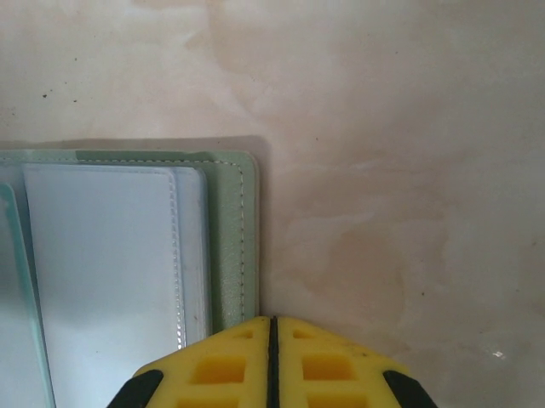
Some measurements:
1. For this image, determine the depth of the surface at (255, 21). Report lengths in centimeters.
approx. 8.2 cm
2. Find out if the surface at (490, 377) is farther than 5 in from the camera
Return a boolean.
false
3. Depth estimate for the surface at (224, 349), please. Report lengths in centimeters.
approx. 7.2 cm
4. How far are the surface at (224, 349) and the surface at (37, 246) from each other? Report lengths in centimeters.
approx. 7.5 cm
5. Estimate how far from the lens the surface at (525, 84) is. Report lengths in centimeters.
approx. 6.7 cm
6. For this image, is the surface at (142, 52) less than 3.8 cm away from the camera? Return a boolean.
false
